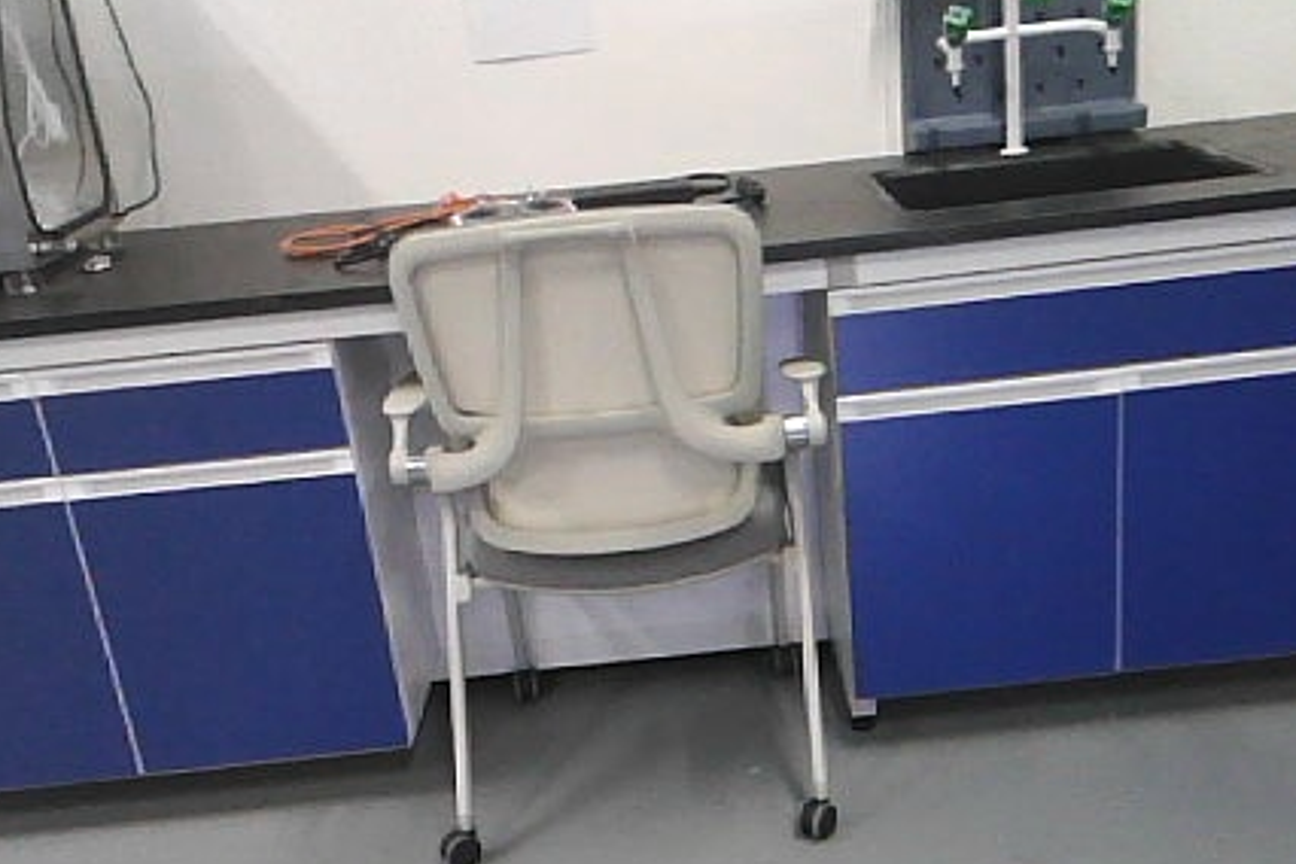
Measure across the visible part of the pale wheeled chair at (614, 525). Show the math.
Real size ≈ 50.4 cm
Edge pixels: (438, 541), (811, 509)
Apparent size = sqrt((811 - 438)^2 + (541 - 509)^2) = 374 px
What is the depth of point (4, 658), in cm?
210.7
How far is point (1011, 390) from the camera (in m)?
2.024
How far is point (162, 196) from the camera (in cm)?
251.6
